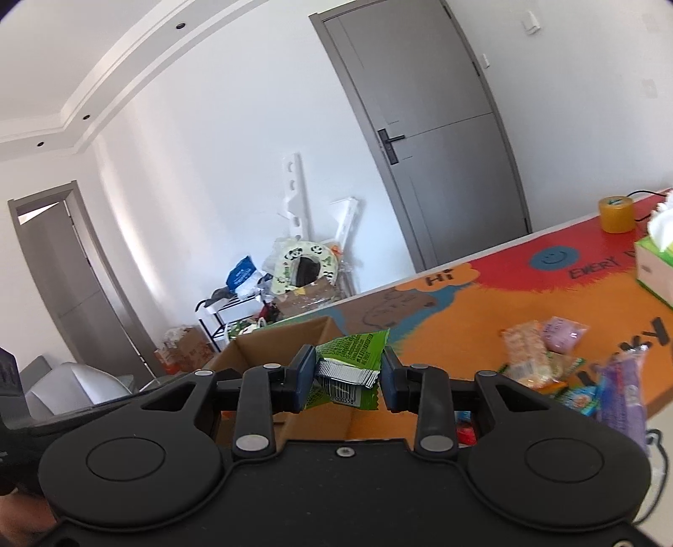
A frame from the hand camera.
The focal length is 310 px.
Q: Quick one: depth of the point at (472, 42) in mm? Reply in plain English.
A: Depth: 1376 mm.
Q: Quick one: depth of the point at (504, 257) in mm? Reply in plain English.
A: Depth: 525 mm.
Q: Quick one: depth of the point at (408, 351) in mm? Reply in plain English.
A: Depth: 406 mm.
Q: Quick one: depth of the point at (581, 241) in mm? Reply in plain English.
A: Depth: 445 mm.
